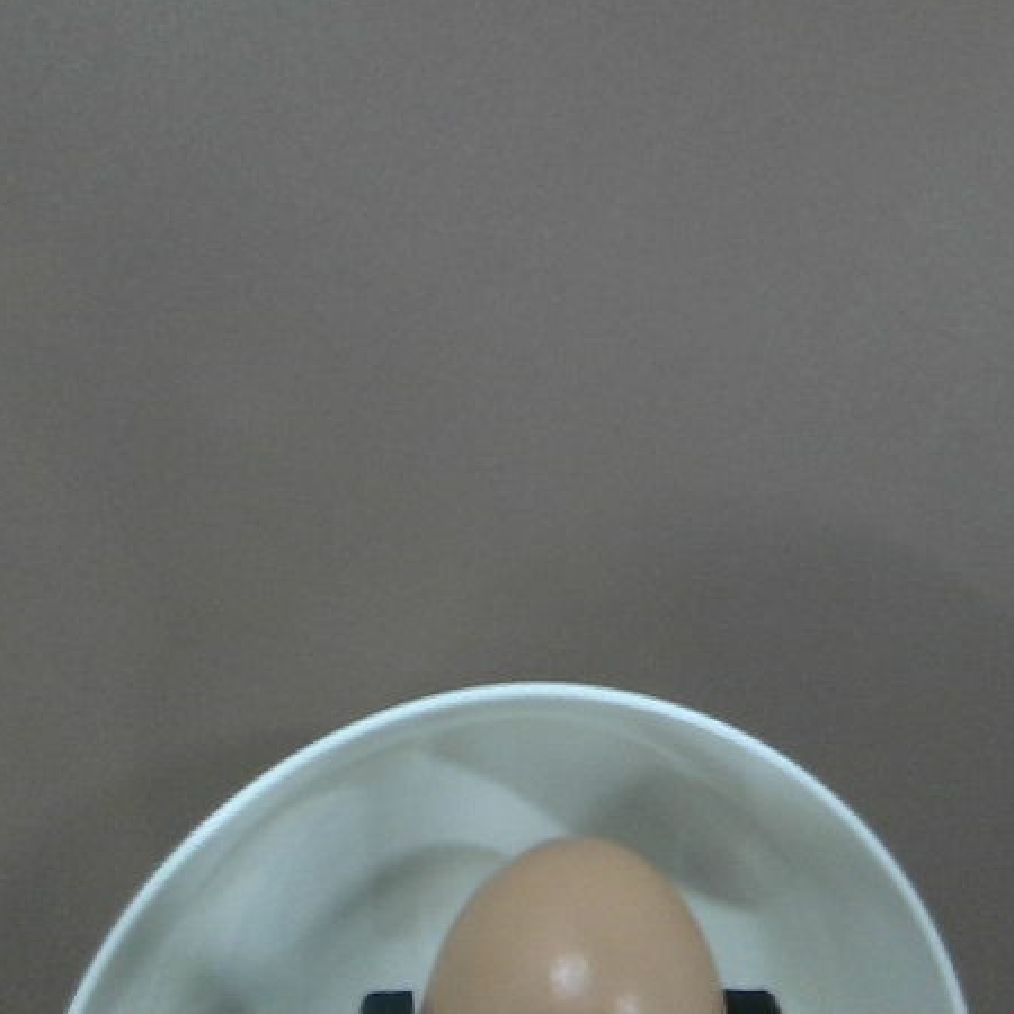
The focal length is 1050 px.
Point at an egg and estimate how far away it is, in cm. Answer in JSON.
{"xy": [575, 929], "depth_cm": 14.1}
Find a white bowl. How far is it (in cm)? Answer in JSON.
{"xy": [316, 895], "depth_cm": 17.1}
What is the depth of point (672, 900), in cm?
15.1
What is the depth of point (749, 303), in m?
0.19
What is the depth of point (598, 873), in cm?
14.9
